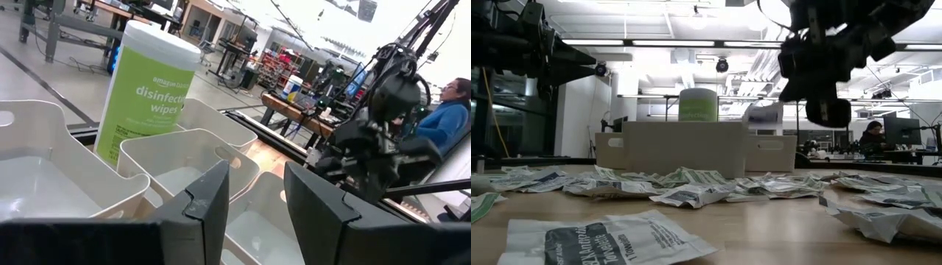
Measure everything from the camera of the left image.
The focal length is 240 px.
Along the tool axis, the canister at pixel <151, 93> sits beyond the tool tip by 8.5 in.
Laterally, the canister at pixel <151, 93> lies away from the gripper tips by 4.9 in to the left.
